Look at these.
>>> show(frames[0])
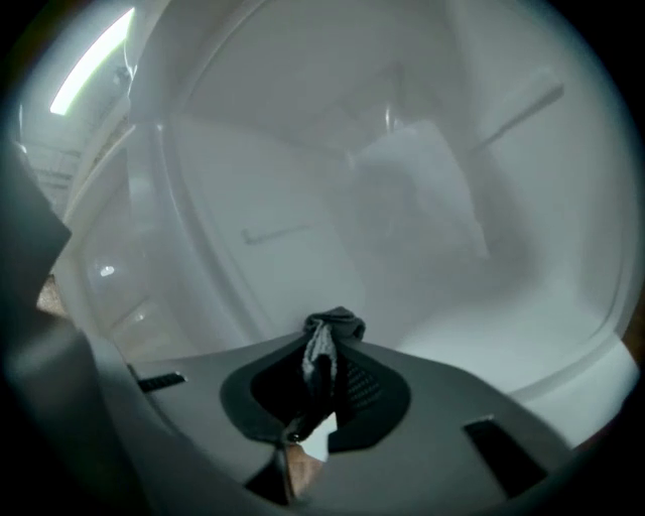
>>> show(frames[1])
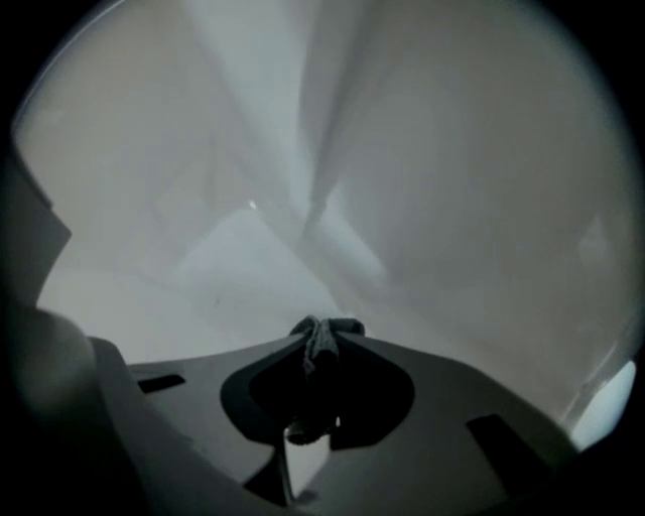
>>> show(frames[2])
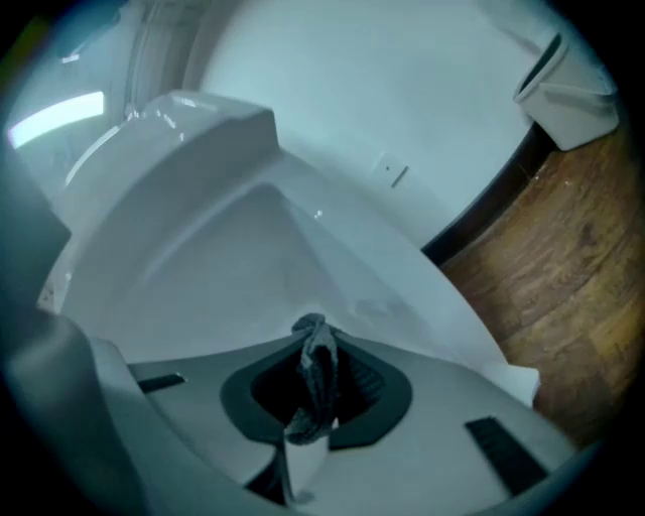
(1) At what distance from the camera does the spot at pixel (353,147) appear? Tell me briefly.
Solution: It's 18.7 inches away.
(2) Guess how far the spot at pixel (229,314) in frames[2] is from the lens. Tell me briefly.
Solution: Depth: 8.6 inches.
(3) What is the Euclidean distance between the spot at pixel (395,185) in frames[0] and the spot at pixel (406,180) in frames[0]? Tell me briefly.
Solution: Approximately 0.6 inches.
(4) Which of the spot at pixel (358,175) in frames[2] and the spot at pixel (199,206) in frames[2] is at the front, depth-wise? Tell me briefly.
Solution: The spot at pixel (199,206) in frames[2] is nearer the lens.
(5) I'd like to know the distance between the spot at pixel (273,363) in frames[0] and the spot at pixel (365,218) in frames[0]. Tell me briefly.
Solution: My estimate is 7.1 inches.
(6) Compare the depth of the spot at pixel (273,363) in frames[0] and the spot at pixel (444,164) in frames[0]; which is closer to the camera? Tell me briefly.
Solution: The spot at pixel (273,363) in frames[0] is closer to the camera.
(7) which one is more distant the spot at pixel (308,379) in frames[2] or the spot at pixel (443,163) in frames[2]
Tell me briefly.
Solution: Probably the spot at pixel (443,163) in frames[2].
